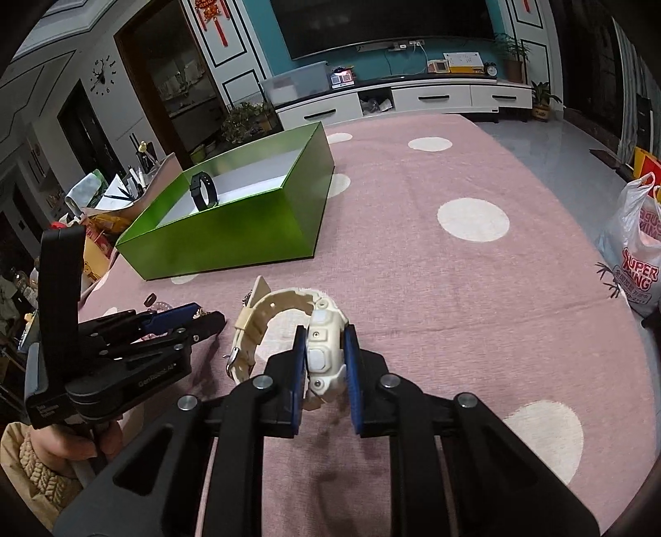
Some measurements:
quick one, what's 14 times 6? It's 84
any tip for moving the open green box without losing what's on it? Keep it level and move it slowly so the item resting on its edge doesn't fall off.
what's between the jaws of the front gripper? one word Watch
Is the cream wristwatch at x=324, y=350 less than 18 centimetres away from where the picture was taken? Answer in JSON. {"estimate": true}
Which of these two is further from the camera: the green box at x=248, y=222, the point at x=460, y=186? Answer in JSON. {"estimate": "point at x=460, y=186"}
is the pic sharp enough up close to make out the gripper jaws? Yes, they're clear
